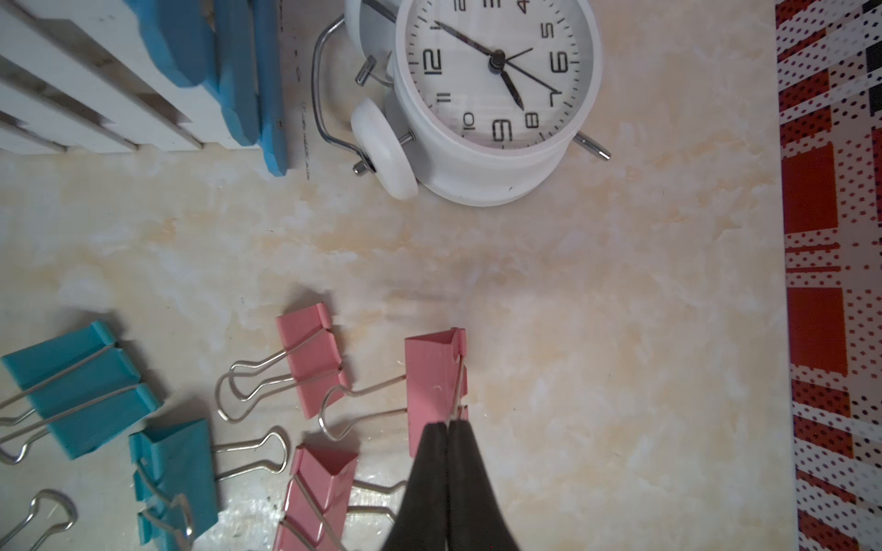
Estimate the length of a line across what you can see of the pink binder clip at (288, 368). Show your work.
Real size ≈ 6.8 cm
Edge pixels: (215, 390), (339, 353)
Size in pixels = √((339 - 215)² + (390 - 353)²) = 129 px
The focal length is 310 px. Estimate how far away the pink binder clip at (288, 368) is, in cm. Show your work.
Depth = focal length × real size / size in pixels = 310 × 6.8 / 129 = 16.3 cm
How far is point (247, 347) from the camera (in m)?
0.170
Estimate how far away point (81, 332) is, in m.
0.149
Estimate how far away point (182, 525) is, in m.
0.143
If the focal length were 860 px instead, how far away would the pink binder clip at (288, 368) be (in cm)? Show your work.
Depth = focal length × real size / size in pixels = 860 × 6.8 / 129 = 45.3 cm
